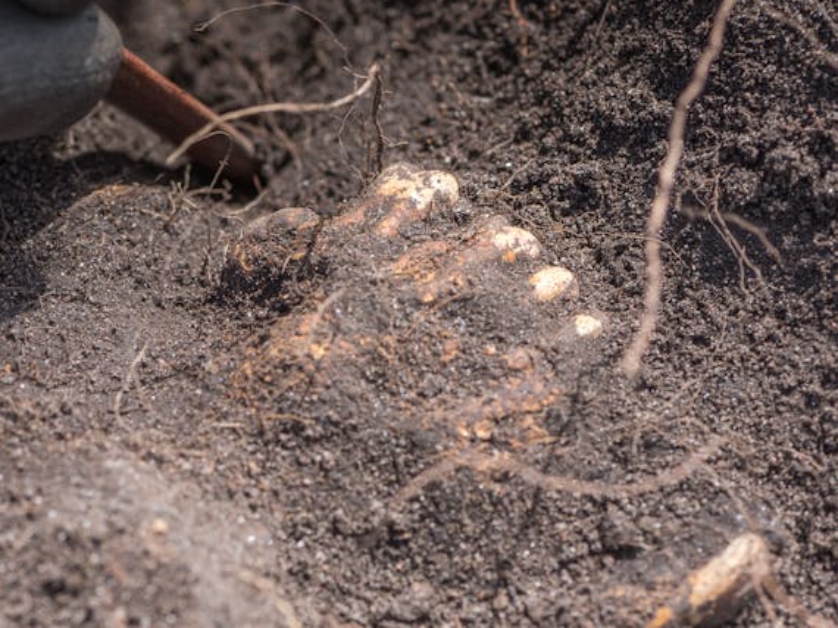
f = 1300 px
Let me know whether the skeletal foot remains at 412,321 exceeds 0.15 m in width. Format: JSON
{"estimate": false}
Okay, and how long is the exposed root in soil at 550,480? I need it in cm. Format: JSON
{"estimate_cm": 6.8}
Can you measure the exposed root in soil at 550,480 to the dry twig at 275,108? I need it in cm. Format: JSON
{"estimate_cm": 9.9}
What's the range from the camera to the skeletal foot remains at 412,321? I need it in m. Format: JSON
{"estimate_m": 0.280}
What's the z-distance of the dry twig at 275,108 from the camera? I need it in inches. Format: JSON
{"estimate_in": 11.3}
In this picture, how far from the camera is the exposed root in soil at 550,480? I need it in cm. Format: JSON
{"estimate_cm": 27.0}
